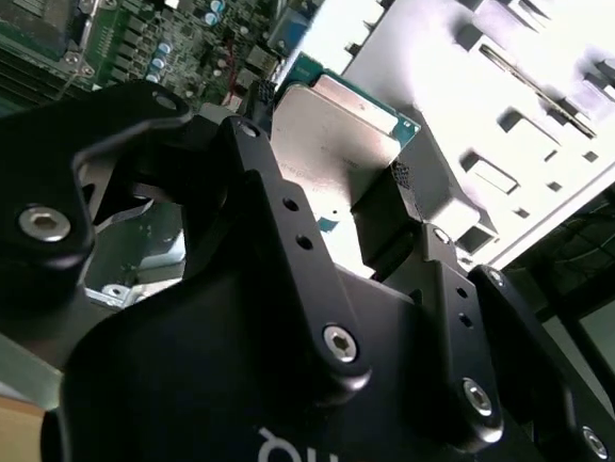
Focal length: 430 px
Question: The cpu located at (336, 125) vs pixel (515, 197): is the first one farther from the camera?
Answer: No

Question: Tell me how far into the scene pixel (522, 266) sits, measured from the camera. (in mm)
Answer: 1667 millimeters

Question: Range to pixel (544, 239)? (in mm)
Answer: 1584 millimeters

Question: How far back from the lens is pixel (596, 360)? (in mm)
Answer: 1320 millimeters

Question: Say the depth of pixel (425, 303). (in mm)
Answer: 102 millimeters

